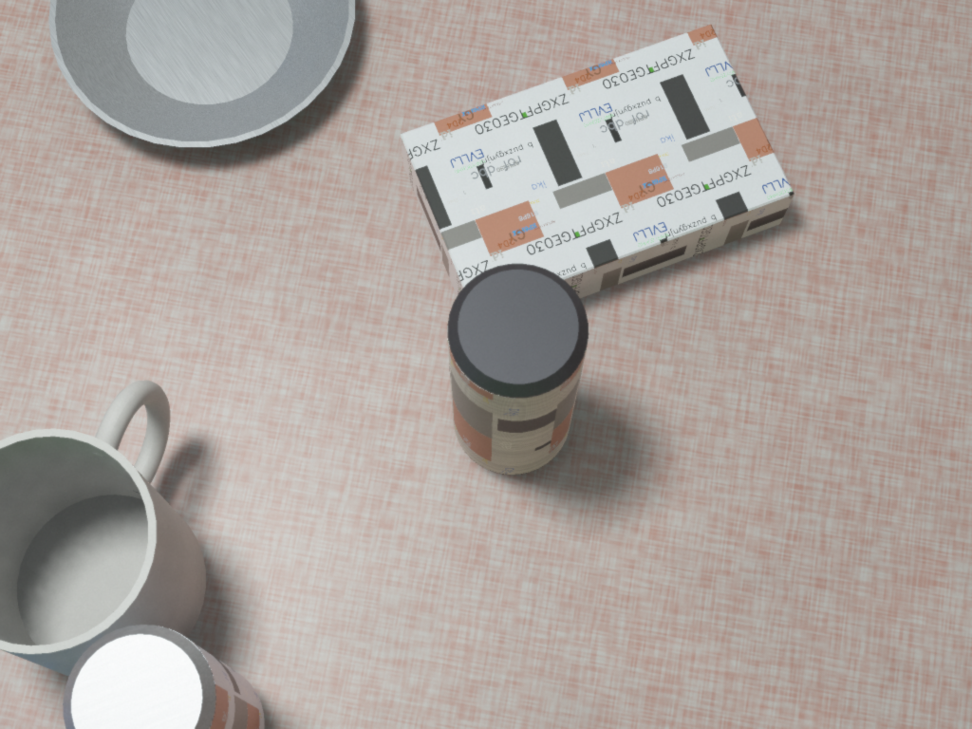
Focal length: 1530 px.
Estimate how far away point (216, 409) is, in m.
0.697
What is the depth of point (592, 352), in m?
0.705
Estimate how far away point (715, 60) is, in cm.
70.9
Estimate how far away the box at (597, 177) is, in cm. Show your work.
Real size ≈ 15.8 cm
Edges: (433, 236), (758, 121)
Apparent size = √((758 - 433)² + (236 - 121)²) = 345 px
Distance from the camera = focal length × real size / apparent size = 1530 × 15.8 / 345 = 70.1 cm
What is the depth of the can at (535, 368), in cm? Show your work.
Real size ≈ 5.0 cm
Edges: (450, 368), (582, 368)
Apparent size = 582 - 450 = 132 px
Distance from the camera = focal length × real size / apparent size = 1530 × 5.0 / 132 = 58.0 cm
